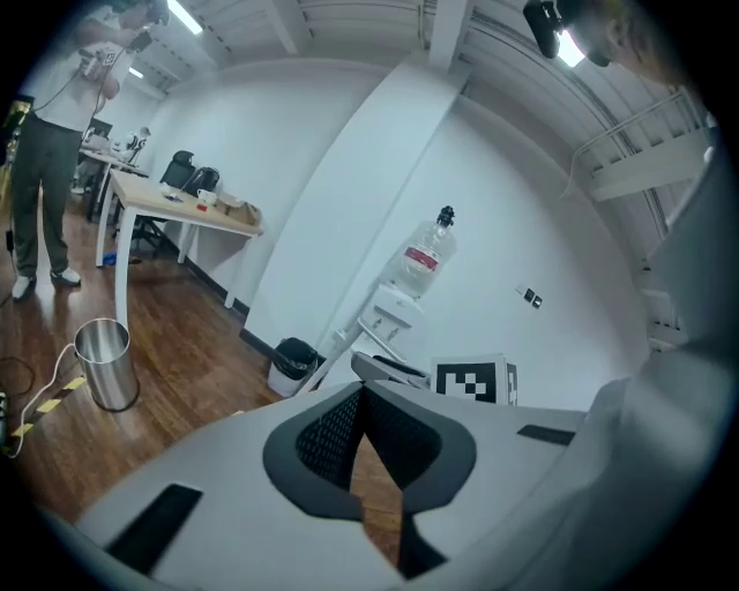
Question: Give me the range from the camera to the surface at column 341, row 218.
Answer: The estimated depth of the surface at column 341, row 218 from the camera is 97.6 centimeters.

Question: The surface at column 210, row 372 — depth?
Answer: Along the camera's viewing axis, the surface at column 210, row 372 is 73.1 centimeters out.

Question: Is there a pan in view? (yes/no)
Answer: no

